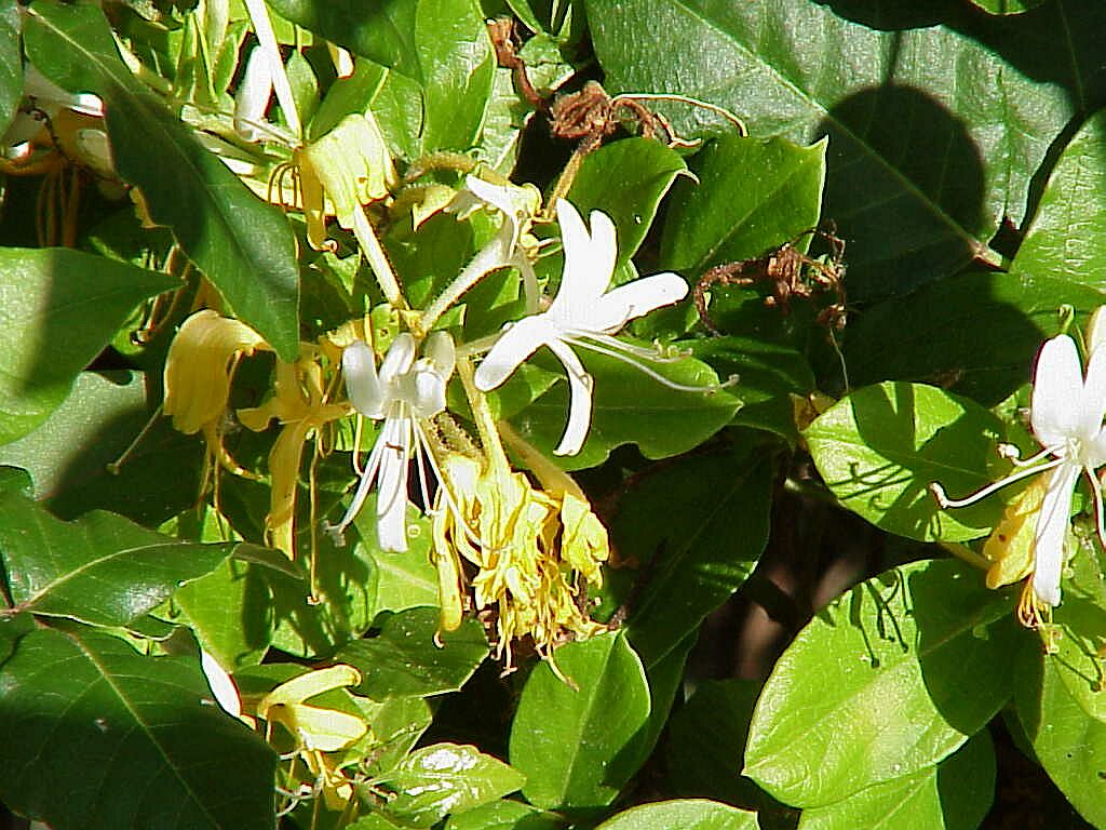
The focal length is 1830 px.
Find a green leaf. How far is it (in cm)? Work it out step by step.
Position in the image: (884, 684)
Endpoints: (753, 779), (1010, 593)
Apparent span = √((1010 - 753)² + (779 - 593)²) = 317 px
Physical span ≈ 5.2 cm
Depth = focal length × physical span / apparent span = 1830 × 5.2 / 317 = 30.0 cm
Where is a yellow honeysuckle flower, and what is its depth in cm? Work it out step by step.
Position in the image: (288, 445)
Endpoints: (275, 547), (305, 346)
Apparent span = √((305 - 275)² + (547 - 346)²) = 203 px
Physical span ≈ 2.9 cm
Depth = focal length × physical span / apparent span = 1830 × 2.9 / 203 = 26.1 cm
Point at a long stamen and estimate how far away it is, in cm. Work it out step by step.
Position in the image: (649, 371)
Endpoints: (565, 339), (736, 382)
Apparent span = √((736 - 565)² + (382 - 339)²) = 176 px
Physical span ≈ 2.6 cm
Depth = focal length × physical span / apparent span = 1830 × 2.6 / 176 = 27.0 cm
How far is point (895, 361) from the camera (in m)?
0.321
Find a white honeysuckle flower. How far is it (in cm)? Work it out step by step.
Position in the image: (582, 319)
Endpoints: (553, 452), (612, 224)
Apparent span = √((612 - 553)² + (452 - 224)²) = 236 px
Physical span ≈ 3.3 cm
Depth = focal length × physical span / apparent span = 1830 × 3.3 / 236 = 25.6 cm
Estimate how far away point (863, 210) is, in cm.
33.6
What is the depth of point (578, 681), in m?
0.311
